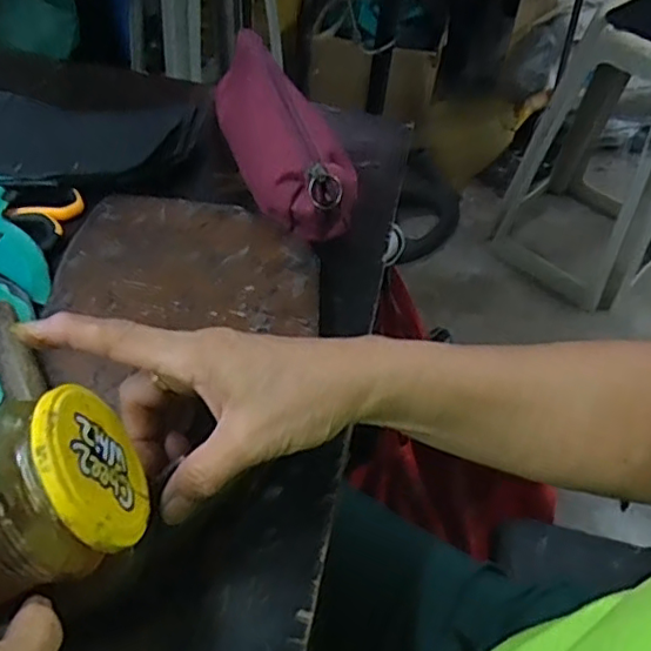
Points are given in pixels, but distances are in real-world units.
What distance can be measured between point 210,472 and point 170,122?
0.34 m

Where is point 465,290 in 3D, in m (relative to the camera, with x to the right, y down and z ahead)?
(0.303, -0.075, 1.477)

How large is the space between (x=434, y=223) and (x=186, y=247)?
1296 mm

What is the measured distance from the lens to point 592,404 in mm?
340

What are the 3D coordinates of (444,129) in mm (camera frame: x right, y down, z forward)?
(333, -546, 1909)

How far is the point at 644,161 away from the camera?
4.205ft

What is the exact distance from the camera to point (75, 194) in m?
0.52

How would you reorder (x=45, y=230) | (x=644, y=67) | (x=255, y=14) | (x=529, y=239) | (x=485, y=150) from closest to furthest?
(x=45, y=230), (x=644, y=67), (x=529, y=239), (x=485, y=150), (x=255, y=14)

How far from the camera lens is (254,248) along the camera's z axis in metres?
0.48

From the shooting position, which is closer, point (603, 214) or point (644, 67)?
point (644, 67)

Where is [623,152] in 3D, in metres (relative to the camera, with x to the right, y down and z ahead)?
(0.800, -0.465, 1.835)

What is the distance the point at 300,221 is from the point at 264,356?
0.682 ft

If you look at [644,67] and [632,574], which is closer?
[632,574]

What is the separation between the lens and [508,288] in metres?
1.52

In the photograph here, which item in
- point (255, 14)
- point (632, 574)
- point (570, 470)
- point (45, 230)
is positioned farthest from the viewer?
point (255, 14)

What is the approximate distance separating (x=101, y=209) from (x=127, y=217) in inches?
0.81

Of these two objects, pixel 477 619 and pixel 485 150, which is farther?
pixel 485 150

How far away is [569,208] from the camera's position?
5.620 feet

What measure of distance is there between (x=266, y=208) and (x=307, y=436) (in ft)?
0.82

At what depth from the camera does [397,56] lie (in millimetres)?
1791

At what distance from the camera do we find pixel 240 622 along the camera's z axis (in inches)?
13.30

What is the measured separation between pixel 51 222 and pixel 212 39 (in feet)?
5.73

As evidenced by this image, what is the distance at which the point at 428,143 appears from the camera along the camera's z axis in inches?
72.85
